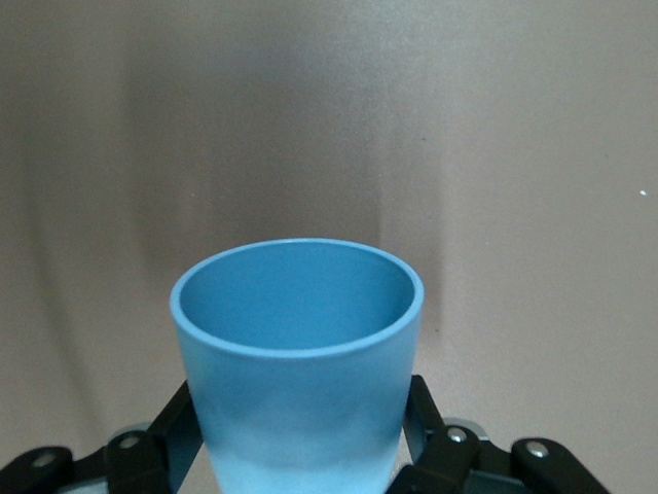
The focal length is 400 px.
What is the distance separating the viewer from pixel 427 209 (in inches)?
7.40

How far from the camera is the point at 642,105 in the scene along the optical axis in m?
0.185

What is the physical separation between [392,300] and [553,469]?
0.072 metres

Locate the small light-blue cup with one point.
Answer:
(298, 350)

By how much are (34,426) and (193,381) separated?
141 mm

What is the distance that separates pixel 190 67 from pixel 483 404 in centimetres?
21.4

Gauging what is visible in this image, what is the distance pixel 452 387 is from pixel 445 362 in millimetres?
12

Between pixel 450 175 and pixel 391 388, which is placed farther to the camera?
pixel 450 175

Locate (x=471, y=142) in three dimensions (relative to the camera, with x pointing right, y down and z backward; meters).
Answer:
(0.066, -0.050, -0.187)

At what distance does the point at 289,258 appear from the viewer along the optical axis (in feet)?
0.524

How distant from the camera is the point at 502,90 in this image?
0.186 m

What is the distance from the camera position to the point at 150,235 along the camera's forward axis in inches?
7.54

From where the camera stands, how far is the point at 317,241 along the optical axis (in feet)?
0.542

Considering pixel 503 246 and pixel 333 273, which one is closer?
pixel 333 273

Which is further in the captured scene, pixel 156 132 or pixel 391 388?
pixel 156 132

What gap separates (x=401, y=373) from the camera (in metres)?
0.123

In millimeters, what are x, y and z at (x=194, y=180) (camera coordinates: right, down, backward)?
(-65, -32, -189)

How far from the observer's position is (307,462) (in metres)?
0.114
